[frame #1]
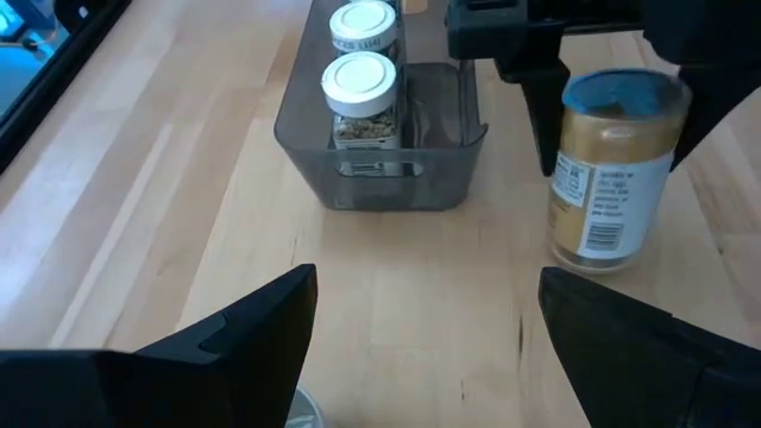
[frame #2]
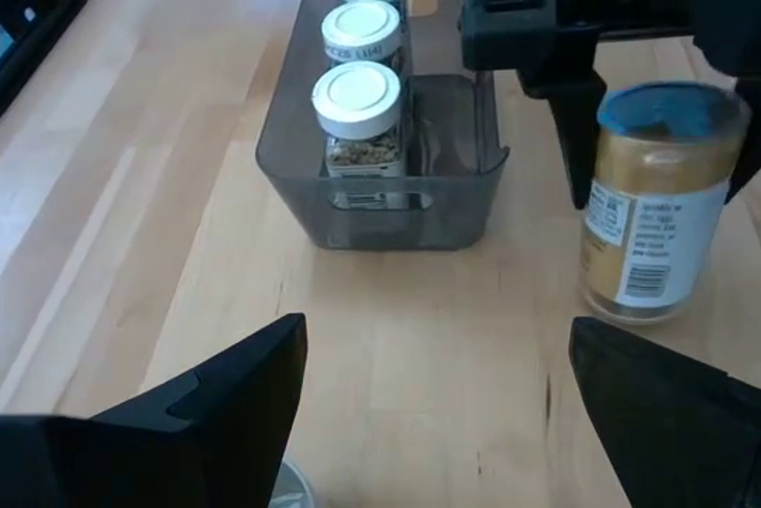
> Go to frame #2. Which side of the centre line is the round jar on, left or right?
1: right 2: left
1
